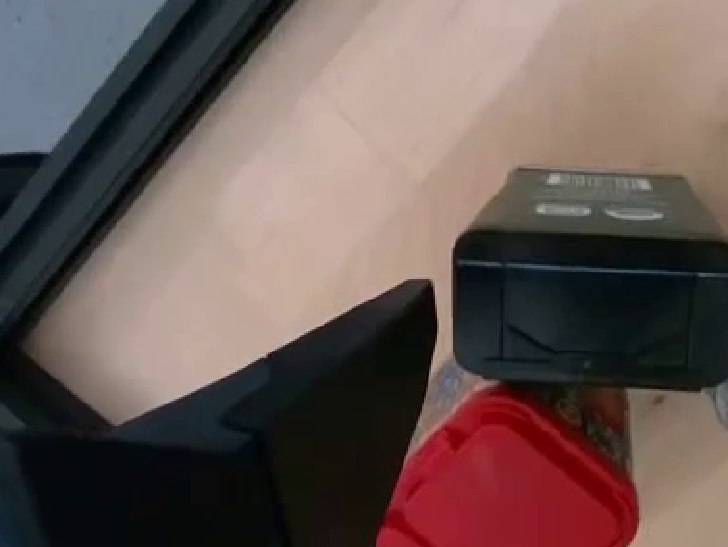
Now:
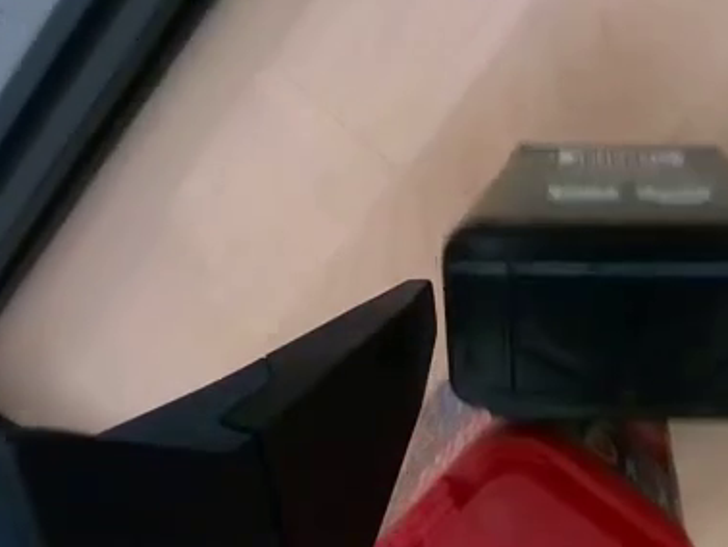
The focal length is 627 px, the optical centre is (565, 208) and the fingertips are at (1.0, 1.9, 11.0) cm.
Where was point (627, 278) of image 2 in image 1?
[592, 276]
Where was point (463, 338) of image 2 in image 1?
[465, 316]
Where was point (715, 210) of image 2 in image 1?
[663, 227]
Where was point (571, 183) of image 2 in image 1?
[553, 202]
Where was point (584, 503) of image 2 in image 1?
[551, 449]
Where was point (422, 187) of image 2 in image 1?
[433, 198]
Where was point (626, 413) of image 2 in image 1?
[587, 380]
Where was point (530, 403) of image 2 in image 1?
[513, 370]
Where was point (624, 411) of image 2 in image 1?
[585, 378]
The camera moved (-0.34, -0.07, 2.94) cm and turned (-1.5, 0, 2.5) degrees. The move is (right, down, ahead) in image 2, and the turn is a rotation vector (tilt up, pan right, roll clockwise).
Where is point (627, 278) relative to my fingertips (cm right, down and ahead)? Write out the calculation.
Same point in image 1: (592, 276)
Lens distortion: small
Without the rotation = (592, 276) rotated by (1.5, 0, -2.5) degrees = (595, 258)
Disparity in x = 595 − 627 = -32 px
Pixels from centre = 595 − 565 = 30 px
Depth = (focal length × move right − pixels from centre × move ahead) / disparity = (627 × (-0.34) − 30 × 2.94) / (-32) = (-213.18 − 88.2) / (-32) = -301.38 / (-32) = 9.4 cm
Right of the camera = (x − centre x) × depth / focal length = (627 − 565) × 9.4 / 627 = 0.9 cm
Down from the camera = (y − centre y) × depth / focal length = (278 − 208) × 9.4 / 627 = 1.0 cm
From the fingertips = (right, down, depth) − fingertips = (0.9, 1.0, 9.4) − (1.0, 1.9, 11.0) = (-0.1, -0.9, -1.6) cm
Between the fingers? maybe
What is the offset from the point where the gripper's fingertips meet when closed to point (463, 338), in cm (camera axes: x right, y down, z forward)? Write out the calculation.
Same point in image 1: (465, 316)
Lens distortion: small
Without the rotation = (465, 316) rotated by (1.5, 0, -2.5) degrees = (470, 303)
Disparity in y = 303 − 338 = -35 px
Pixels from centre = 303 − 208 = 95 px
Depth = (focal length × move down − pixels from centre × move ahead) / disparity = (627 × (-0.07) − 95 × 2.94) / (-35) = (-43.89 − 279.3) / (-35) = -323.19 / (-35) = 9.2 cm
Right of the camera = (x − centre x) × depth / focal length = (463 − 565) × 9.2 / 627 = -1.5 cm
Down from the camera = (y − centre y) × depth / focal length = (338 − 208) × 9.2 / 627 = 1.9 cm
From the fingertips = (right, down, depth) − fingertips = (-1.5, 1.9, 9.2) − (1.0, 1.9, 11.0) = (-2.5, 0.0, -1.8) cm
Between the fingers? maybe
